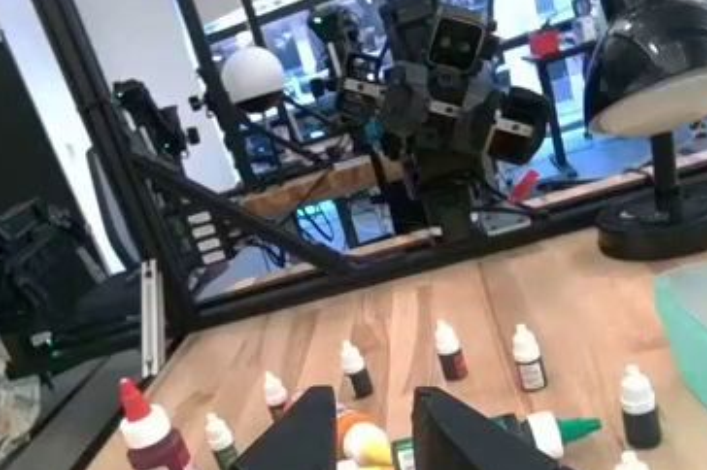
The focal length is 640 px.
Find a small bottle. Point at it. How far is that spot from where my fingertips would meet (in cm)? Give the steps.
Where the fingertips would meet: pixel (389, 424), depth ≈ 10.9 cm
Small bottle: pixel (641, 420), depth ≈ 35.2 cm
Ahead = object depth - fingertip depth = 35.2 - 10.9 = 24.3 cm
Right of the fingertips ≈ 16.5 cm
Down from the fingertips ≈ 4.0 cm
Straight-line distance = sqrt(ahead^2 + right^2 + down^2) = sqrt(24.3^2 + 16.5^2 + 4.0^2) = 29.6 cm
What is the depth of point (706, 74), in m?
0.434
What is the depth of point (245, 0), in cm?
317.1
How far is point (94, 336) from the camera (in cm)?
87.9
